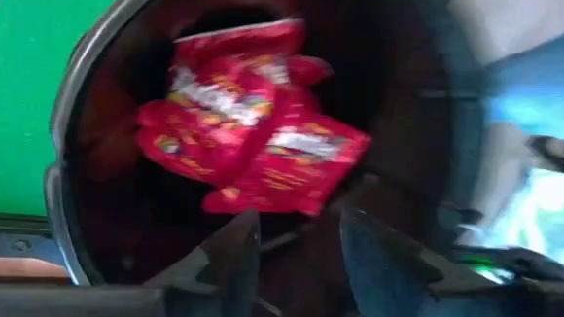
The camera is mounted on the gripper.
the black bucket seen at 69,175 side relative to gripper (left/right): Left
